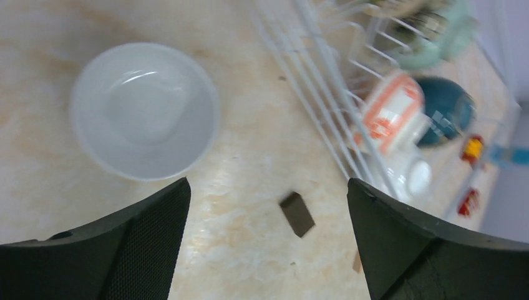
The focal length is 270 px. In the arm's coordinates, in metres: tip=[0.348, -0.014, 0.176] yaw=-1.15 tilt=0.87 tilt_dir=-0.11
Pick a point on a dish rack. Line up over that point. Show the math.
Dish rack: pixel (320, 34)
Spot straight below the gripper: (205, 155)
Gap right in the picture ≈ 0.176 m
Gap up in the picture ≈ 0.139 m
Picture right, in the arm's axes = (cos(yaw), sin(yaw)) = (cos(-1.15), sin(-1.15)) = (0.408, -0.913)
Picture up, in the arm's axes = (-sin(yaw), cos(yaw)) = (0.913, 0.408)
Move = gap right × picture right + gap up × picture up = 0.176 × (0.408, -0.913) + 0.139 × (0.913, 0.408) = (0.199, -0.104) m
Goal = tip + move = (0.348, -0.014) + (0.199, -0.104) = (0.547, -0.118) m
Distance to move = √(0.199² + (-0.104)²) = 0.225 m
Lined up already (within 0.02 m)? 0.225 ≥ 0.02, so no
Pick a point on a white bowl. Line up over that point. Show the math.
White bowl: pixel (146, 109)
Spot straight below the gripper: (205, 155)
Gap right in the picture ≈ -0.042 m
Gap up in the picture ≈ 0.041 m
Picture right, in the arm's axes = (cos(yaw), sin(yaw)) = (cos(-1.15), sin(-1.15)) = (0.408, -0.913)
Picture up, in the arm's axes = (-sin(yaw), cos(yaw)) = (0.913, 0.408)
Move = gap right × picture right + gap up × picture up = -0.042 × (0.408, -0.913) + 0.041 × (0.913, 0.408) = (0.020, 0.055) m
Goal = tip + move = (0.348, -0.014) + (0.020, 0.055) = (0.368, 0.041) m
Distance to move = √(0.020² + 0.055²) = 0.059 m
Lined up already (within 0.02 m)? 0.059 ≥ 0.02, so no
